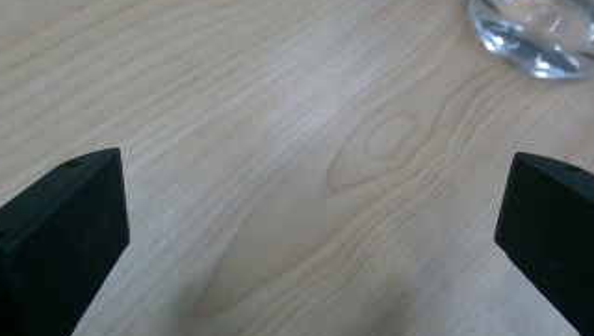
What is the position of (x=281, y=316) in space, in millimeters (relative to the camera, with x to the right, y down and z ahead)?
(-5, 42, 115)

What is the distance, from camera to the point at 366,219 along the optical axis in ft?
0.431

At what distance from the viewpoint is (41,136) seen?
13.6 cm

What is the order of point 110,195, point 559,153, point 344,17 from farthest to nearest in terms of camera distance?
1. point 344,17
2. point 559,153
3. point 110,195

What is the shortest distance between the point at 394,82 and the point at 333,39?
0.032 metres

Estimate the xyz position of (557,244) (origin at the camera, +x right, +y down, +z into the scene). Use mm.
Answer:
(49, 14, 79)

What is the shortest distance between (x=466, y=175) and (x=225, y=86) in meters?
0.093

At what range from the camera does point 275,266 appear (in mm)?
122

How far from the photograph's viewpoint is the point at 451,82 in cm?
16.2

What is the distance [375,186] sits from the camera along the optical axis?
0.137m

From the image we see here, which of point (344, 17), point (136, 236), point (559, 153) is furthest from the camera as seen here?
point (344, 17)

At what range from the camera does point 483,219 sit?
134 mm

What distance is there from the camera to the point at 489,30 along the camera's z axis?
171mm

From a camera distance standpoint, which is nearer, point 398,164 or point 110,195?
point 110,195

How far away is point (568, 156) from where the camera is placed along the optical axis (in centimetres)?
14.9

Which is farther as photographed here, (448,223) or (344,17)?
(344,17)

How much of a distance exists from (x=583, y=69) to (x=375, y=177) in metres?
0.098

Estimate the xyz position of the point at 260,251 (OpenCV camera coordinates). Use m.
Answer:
(-0.011, 0.026, 0.124)

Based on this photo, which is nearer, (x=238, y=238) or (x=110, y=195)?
(x=110, y=195)

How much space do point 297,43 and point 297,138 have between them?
0.047 meters

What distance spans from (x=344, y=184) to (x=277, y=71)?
2.13 inches

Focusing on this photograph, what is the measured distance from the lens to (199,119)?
0.144 m

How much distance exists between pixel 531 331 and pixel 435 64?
0.331 feet
